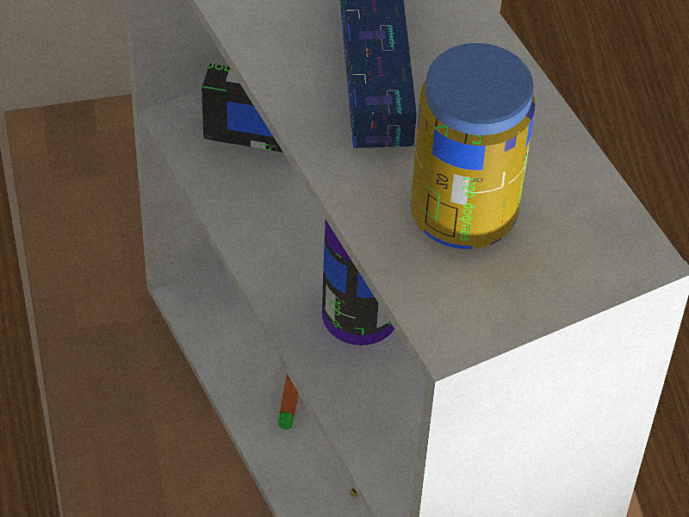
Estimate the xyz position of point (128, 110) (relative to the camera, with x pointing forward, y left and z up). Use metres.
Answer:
(2.228, 0.231, 0.158)

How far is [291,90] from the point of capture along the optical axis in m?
1.511

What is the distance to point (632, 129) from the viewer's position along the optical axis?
3.415 m

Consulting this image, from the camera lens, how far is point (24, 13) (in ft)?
6.924

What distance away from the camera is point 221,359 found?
6.654 ft

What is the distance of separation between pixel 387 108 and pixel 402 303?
146 millimetres

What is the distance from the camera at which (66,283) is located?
2.091 m

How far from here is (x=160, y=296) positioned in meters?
2.070

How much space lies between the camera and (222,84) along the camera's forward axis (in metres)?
1.784

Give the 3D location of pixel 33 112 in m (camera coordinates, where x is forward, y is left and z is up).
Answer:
(2.223, 0.333, 0.156)

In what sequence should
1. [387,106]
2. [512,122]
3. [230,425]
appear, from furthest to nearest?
[230,425] → [387,106] → [512,122]

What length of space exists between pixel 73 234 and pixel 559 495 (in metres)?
0.719

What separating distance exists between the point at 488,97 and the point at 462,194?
7.6 centimetres

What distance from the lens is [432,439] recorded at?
142.5 centimetres

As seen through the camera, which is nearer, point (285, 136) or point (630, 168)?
point (285, 136)

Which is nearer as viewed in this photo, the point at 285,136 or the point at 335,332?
the point at 285,136

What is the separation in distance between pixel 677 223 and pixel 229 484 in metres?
1.511
